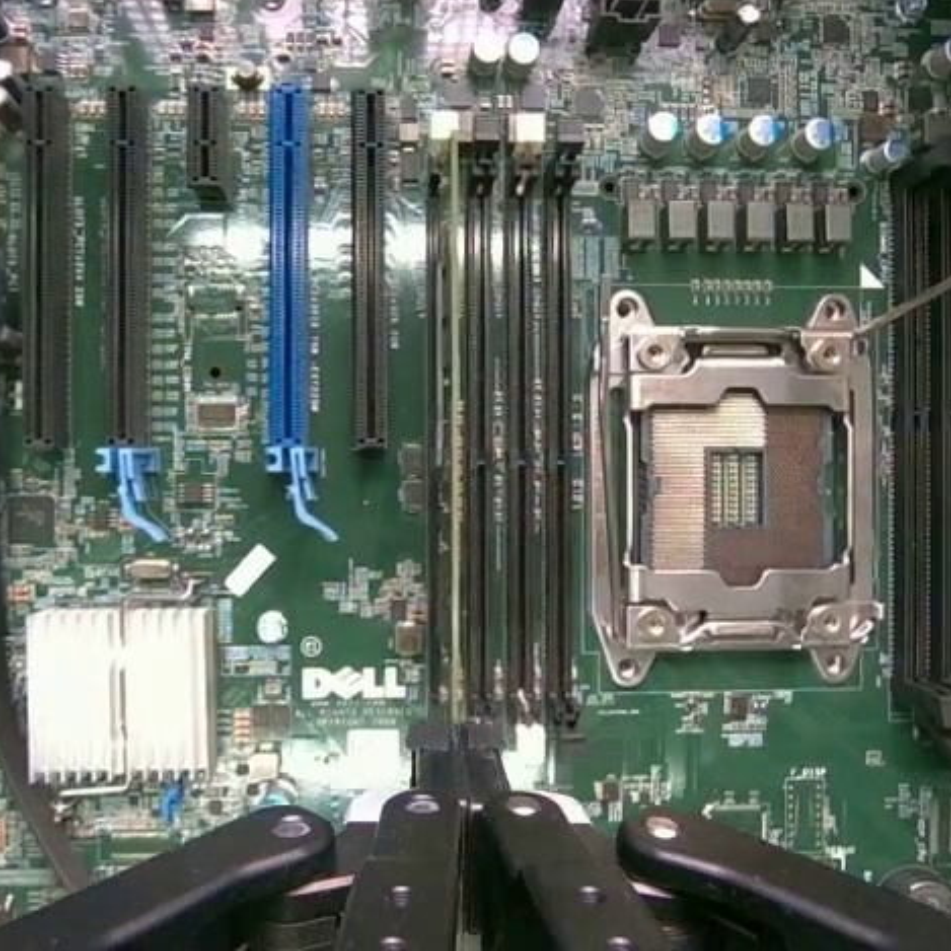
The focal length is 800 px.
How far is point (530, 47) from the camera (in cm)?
20.1
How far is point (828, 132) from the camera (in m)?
0.20
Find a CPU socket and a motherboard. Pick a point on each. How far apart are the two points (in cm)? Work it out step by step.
CPU socket: at (733, 434), depth ≈ 20.8 cm
Motherboard: at (449, 378), depth ≈ 20.5 cm
Offset in the image plane ≈ 7.6 cm
Depth offset = 20.8 - 20.5 = 0.3 cm
Distance = sqrt(offset in the image plane^2 + depth offset^2) = sqrt(7.6^2 + 0.3^2) = 7.6 cm
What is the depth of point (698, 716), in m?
0.21
